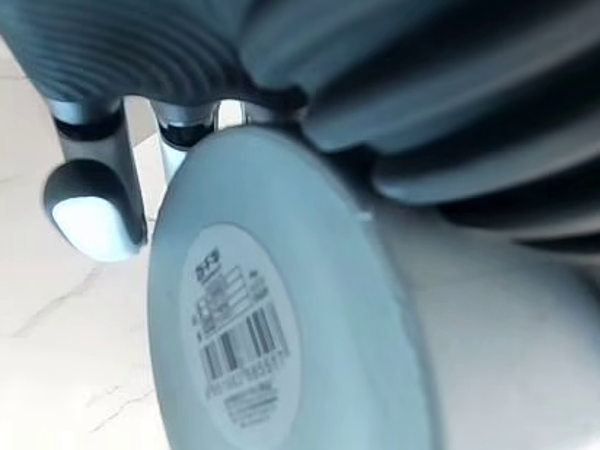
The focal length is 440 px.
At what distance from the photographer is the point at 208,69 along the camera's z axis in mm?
78

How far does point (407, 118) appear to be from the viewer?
63 mm

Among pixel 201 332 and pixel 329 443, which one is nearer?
pixel 329 443

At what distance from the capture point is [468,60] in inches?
2.24

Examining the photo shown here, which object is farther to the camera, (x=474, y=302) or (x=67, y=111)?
(x=67, y=111)

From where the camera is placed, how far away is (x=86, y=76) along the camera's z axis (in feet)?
0.260

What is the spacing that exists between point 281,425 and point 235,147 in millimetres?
54

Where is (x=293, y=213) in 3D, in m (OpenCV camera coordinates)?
(-0.001, -0.002, 0.076)

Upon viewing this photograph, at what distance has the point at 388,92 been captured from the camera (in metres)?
0.062

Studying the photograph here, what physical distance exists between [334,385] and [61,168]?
0.253 ft

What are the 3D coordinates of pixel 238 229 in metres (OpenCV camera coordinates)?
(-0.013, 0.001, 0.086)

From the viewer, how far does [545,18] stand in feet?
0.176

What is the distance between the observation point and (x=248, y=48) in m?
0.067

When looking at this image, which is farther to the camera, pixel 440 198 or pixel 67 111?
pixel 67 111

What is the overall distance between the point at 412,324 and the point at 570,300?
0.026 metres

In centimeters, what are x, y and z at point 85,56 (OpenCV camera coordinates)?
(-3.7, -2.9, 7.4)

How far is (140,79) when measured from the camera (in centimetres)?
8.0

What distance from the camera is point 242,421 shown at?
91mm

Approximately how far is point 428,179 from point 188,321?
0.065m

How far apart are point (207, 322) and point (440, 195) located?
0.191 feet
